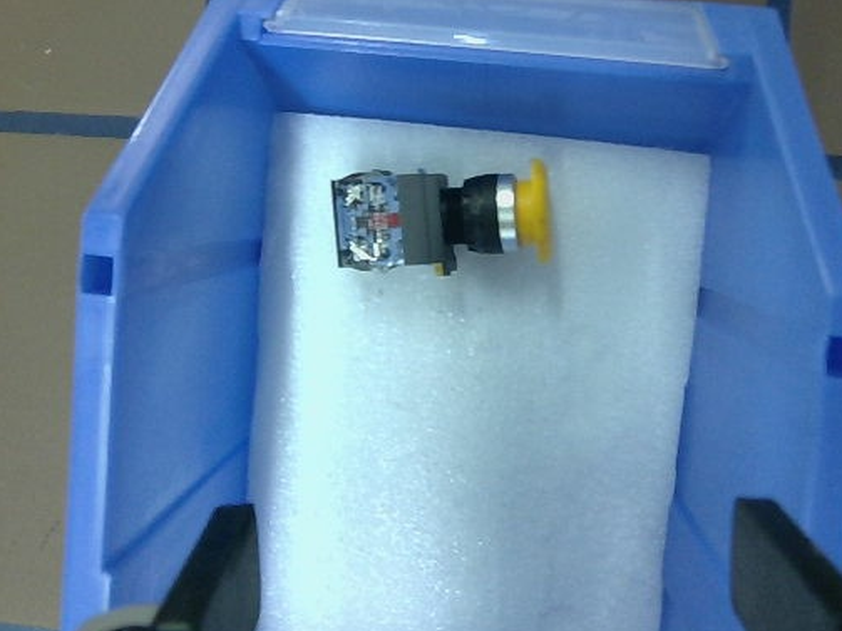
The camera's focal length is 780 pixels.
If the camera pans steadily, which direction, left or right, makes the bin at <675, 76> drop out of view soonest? left
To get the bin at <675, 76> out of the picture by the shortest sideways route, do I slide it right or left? right
